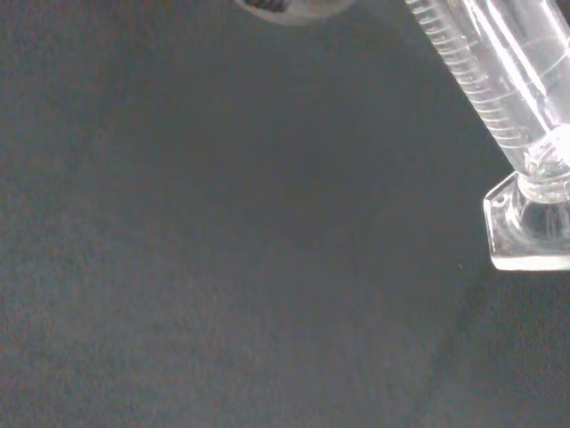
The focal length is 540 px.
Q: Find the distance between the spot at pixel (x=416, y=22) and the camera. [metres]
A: 0.300 metres
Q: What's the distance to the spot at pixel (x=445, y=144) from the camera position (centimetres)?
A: 30.7 centimetres
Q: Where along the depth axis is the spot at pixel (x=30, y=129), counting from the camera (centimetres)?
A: 27.3 centimetres
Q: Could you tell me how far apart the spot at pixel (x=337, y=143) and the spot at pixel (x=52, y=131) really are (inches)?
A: 5.8 inches
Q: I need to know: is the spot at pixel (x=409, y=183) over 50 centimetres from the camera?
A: no
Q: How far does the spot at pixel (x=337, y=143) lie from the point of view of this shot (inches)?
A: 11.7 inches
